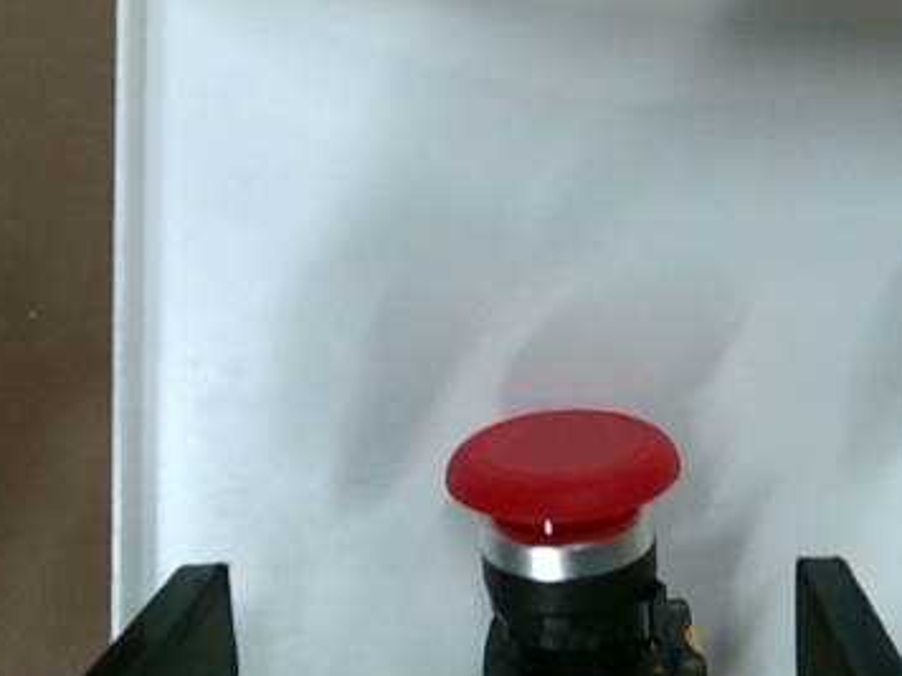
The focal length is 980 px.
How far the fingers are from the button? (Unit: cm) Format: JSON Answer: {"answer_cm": 1.9}
